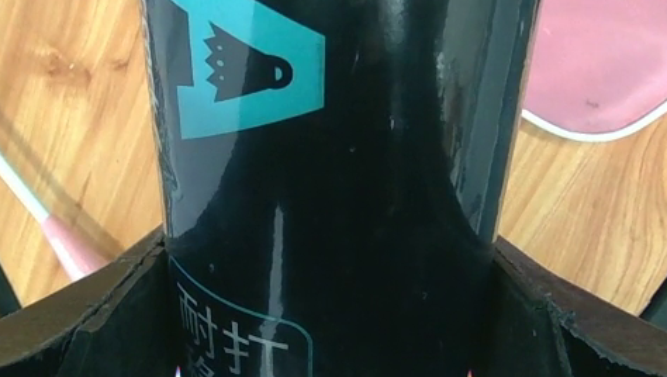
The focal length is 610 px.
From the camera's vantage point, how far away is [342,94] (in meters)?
0.082

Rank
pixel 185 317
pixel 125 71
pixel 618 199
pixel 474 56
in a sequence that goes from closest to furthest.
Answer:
pixel 474 56 < pixel 185 317 < pixel 618 199 < pixel 125 71

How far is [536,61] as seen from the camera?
0.742ft

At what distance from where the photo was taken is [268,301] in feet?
0.317

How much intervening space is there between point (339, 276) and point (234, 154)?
2.4cm

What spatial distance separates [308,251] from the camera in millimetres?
92

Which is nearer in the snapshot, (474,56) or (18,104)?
(474,56)

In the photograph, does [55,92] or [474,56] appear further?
[55,92]

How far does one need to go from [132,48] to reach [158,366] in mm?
204

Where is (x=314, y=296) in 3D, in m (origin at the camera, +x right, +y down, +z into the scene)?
(-0.003, 0.017, 0.095)

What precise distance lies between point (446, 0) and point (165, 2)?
0.040 metres

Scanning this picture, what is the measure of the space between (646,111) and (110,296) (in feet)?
0.643

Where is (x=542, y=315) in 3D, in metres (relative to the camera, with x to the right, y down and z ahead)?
(0.031, 0.019, 0.091)

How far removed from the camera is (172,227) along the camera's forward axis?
107mm

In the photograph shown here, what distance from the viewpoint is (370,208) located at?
0.089 m

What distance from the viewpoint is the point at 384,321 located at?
0.322 ft

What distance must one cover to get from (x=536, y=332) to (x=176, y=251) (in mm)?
61

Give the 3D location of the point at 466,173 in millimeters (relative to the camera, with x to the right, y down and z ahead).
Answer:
(21, -2, 94)

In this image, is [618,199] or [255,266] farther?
[618,199]

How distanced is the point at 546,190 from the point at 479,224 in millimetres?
162

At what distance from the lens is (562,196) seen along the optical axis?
0.250 metres

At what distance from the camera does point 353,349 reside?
9.9 cm

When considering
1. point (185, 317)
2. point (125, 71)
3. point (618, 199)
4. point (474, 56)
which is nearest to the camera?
point (474, 56)
